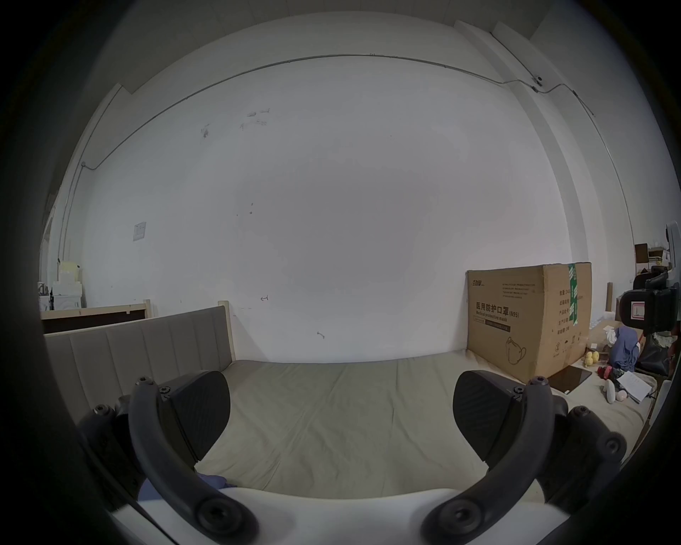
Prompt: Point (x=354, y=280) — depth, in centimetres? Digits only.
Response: 113.5

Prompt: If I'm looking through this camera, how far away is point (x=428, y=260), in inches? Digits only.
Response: 44.2

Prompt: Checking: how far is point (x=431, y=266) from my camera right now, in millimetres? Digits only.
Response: 1122

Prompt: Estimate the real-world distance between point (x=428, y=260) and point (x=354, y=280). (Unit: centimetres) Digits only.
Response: 45.9

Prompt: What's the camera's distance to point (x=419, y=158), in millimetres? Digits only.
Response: 1145

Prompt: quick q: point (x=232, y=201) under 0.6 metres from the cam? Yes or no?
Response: no

